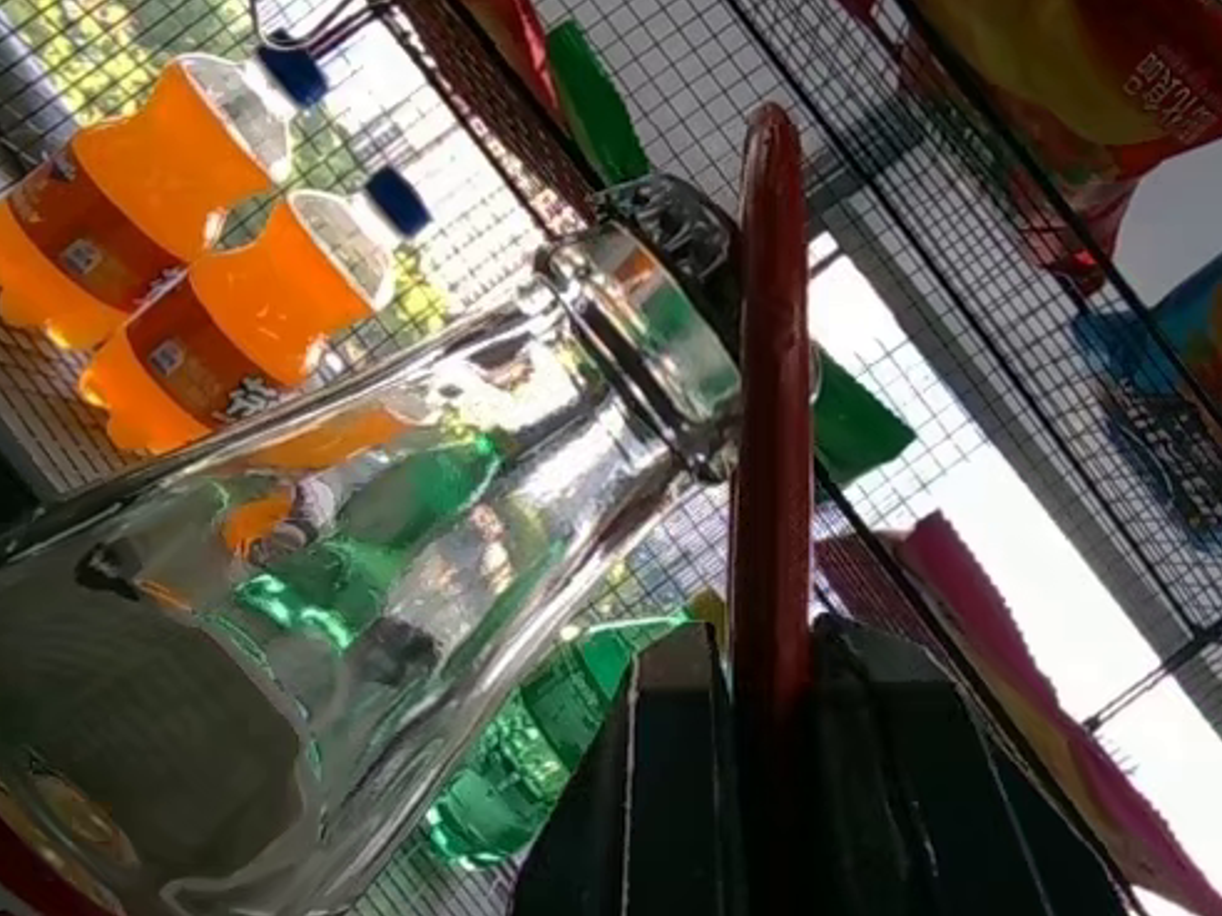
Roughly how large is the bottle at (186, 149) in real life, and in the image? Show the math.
Physical span ≈ 16.5 cm
Edges: (1, 314), (299, 50)
Span in pixels = √((299 − 1)² + (314 − 50)²) = 398 px
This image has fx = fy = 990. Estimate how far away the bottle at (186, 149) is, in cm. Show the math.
Distance from the camera = focal length × physical span ÷ span in pixels = 990 × 16.5 ÷ 398 = 41.0 cm
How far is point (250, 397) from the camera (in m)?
0.406
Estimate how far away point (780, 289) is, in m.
0.090
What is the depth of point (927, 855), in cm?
6.3
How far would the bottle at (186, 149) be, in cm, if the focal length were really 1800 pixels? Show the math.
Distance from the camera = focal length × physical span ÷ span in pixels = 1800 × 16.5 ÷ 398 = 74.6 cm
